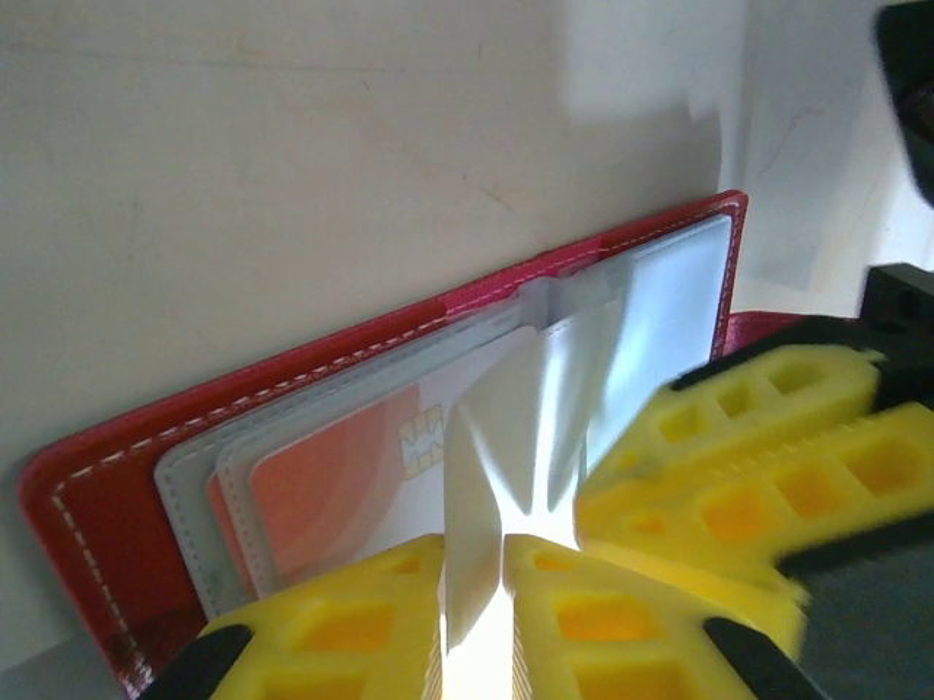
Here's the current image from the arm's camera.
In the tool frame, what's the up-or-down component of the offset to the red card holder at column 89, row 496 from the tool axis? up 3.0 centimeters
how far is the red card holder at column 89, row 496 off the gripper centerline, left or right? left 4.3 centimeters
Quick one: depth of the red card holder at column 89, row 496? 6.3 centimeters
